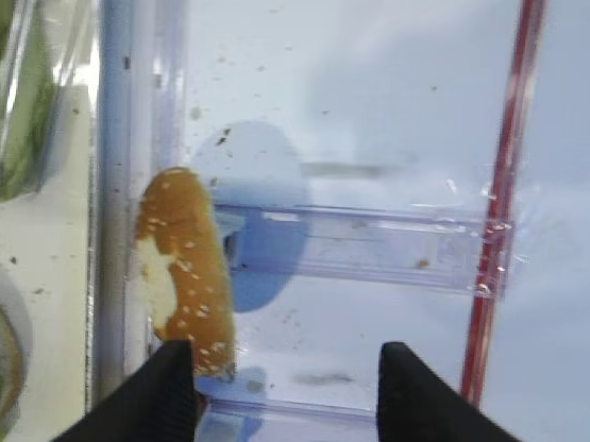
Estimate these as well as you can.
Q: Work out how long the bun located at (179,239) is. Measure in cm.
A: 8.3
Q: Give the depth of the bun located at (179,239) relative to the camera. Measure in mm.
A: 191
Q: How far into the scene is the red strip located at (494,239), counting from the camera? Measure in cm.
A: 25.2
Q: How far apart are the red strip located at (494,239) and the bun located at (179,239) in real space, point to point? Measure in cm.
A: 15.3
